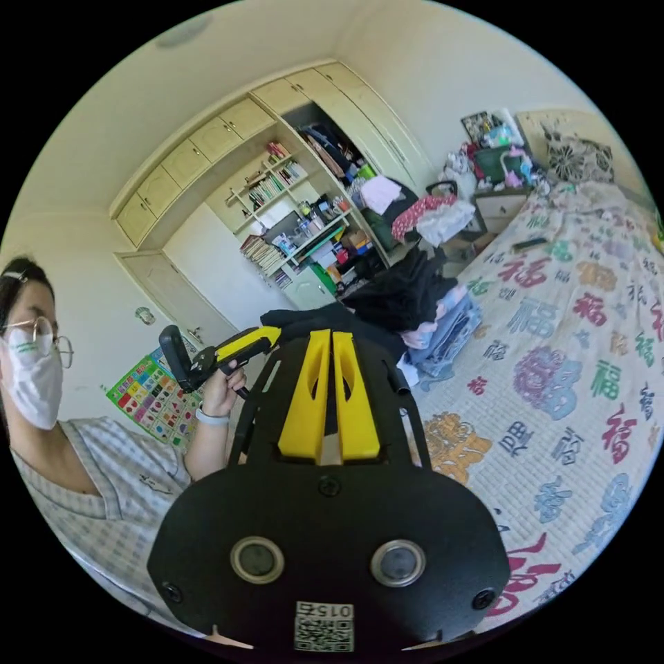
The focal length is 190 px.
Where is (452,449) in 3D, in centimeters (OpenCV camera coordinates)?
(27.7, 26.0, 36.0)

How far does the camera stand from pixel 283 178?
6.540ft

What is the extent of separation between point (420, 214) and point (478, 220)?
2.375 feet

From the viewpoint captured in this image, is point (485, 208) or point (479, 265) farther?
point (485, 208)

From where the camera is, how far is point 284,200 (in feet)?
7.131

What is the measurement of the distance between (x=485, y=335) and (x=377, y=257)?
2.038 m

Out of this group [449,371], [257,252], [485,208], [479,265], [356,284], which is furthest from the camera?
[356,284]

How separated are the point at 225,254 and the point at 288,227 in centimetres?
95.3

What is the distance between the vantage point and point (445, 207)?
118.2cm

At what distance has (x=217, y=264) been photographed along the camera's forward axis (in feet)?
7.554

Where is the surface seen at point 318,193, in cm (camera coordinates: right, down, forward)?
(-20.6, -196.9, 222.1)

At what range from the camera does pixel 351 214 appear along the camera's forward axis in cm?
206.3

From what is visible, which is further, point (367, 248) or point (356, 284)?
point (356, 284)

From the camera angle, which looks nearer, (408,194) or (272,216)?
(408,194)

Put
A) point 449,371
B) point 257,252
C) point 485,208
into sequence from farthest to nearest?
point 257,252, point 485,208, point 449,371

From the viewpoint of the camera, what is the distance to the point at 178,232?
1961 mm

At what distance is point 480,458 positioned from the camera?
0.984 feet

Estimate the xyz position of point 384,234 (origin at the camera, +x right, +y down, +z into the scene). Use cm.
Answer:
(62.5, -127.0, 213.4)

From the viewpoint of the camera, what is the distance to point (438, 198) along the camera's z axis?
127.9 centimetres

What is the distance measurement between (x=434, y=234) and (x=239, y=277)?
2.407 metres

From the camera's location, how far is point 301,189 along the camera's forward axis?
2.175 m

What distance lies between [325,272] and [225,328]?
1.579m

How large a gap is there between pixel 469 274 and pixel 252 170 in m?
2.846
